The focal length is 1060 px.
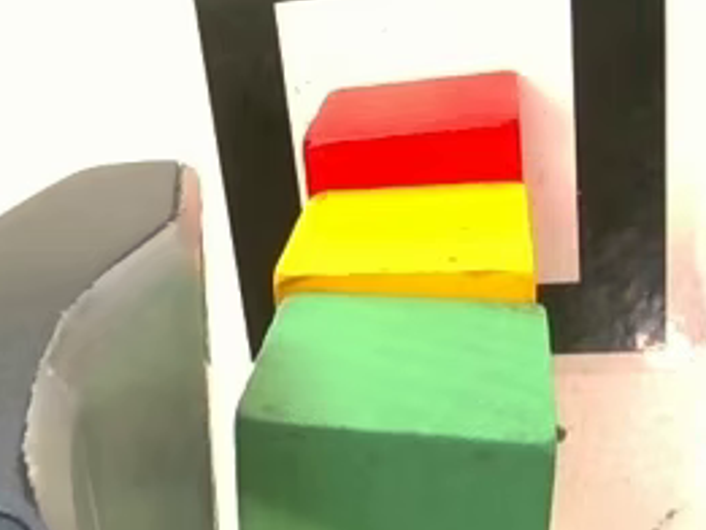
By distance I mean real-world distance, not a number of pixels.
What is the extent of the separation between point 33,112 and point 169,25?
0.134 feet

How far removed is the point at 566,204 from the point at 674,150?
0.080 ft

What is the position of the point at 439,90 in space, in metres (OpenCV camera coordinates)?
(0.017, -0.036, 0.224)

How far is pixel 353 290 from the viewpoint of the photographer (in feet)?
0.55

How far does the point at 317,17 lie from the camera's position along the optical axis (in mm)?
231

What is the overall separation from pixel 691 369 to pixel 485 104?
0.282 feet

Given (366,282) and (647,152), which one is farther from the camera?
(647,152)

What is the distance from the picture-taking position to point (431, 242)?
6.96 inches

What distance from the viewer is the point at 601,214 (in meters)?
0.24

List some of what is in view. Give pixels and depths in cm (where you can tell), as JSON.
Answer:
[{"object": "green cube", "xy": [396, 442]}, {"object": "yellow cube", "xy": [407, 242], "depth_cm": 17.8}]

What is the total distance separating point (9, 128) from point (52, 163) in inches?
0.54

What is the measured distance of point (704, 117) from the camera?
23.1cm

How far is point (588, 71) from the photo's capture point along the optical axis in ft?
0.75

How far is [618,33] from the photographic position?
226 millimetres

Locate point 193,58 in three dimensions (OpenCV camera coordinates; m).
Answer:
(-0.036, -0.047, 0.238)

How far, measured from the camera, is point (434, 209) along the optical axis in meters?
0.19
